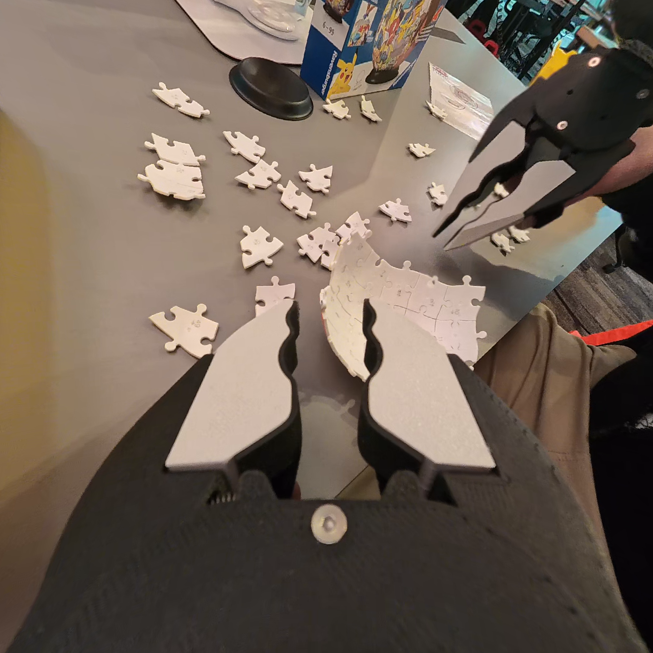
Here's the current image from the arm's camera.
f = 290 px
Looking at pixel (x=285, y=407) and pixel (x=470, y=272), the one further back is pixel (x=470, y=272).
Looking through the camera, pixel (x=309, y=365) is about 19.4 cm away.
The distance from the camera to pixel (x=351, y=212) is 27.7 cm.
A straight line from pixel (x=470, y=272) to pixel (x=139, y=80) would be 35.7 cm long.
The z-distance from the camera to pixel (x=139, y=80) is 25.2 cm.
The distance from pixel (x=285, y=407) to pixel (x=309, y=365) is 11.9 cm.
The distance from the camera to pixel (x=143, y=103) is 24.2 cm.
